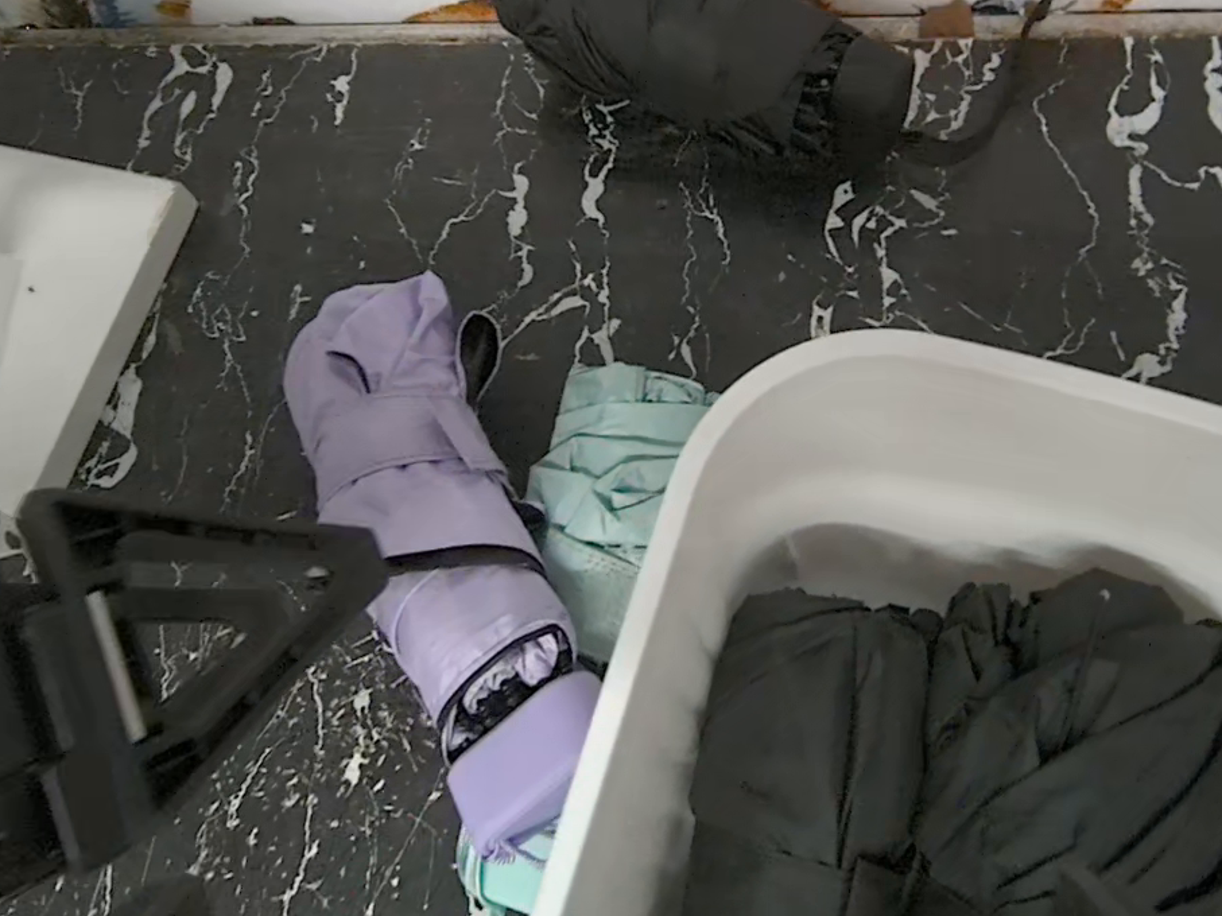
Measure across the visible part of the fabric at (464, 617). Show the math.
Actual span ≈ 18.2 cm
Edge pixels: (340, 293), (544, 823)
Apparent span = √((544 - 340)² + (823 - 293)²) = 568 px
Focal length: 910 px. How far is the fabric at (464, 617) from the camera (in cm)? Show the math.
Distance from the camera = focal length × actual span / apparent span = 910 × 18.2 / 568 = 29.2 cm
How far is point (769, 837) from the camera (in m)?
0.246
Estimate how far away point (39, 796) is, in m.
0.175
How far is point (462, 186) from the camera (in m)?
0.407
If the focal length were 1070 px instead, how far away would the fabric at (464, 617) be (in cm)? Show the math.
Distance from the camera = focal length × actual span / apparent span = 1070 × 18.2 / 568 = 34.3 cm
